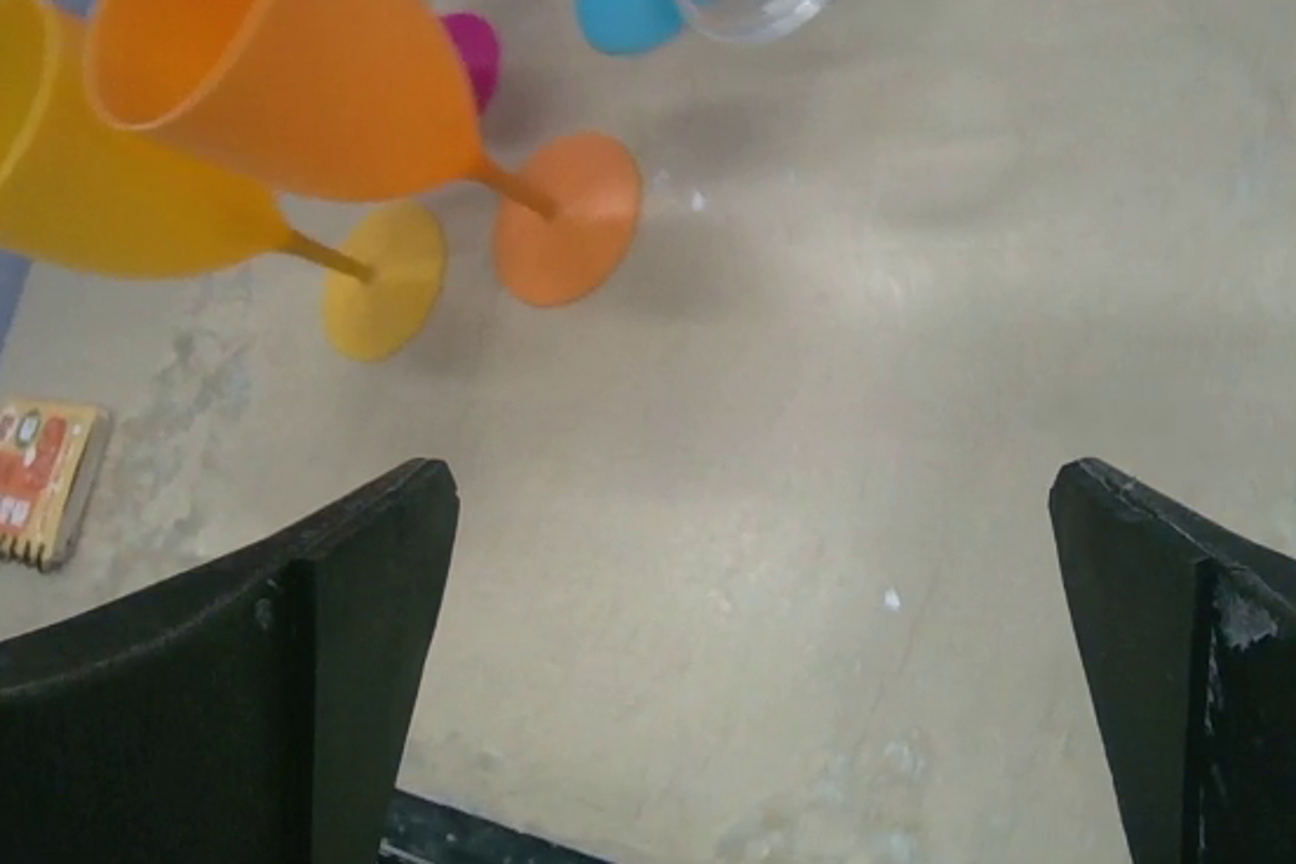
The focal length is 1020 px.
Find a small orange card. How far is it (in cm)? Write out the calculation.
Location: (31, 480)
Edges: (5, 560), (52, 403)
Size in pixels = sqrt((52 - 5)^2 + (560 - 403)^2) = 164 px
True size: about 8.6 cm
Distance from the camera = focal length * true size / size in pixels = 1020 * 8.6 / 164 = 53.5 cm
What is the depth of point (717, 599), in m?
0.334
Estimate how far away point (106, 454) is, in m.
0.526
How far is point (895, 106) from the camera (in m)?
0.350
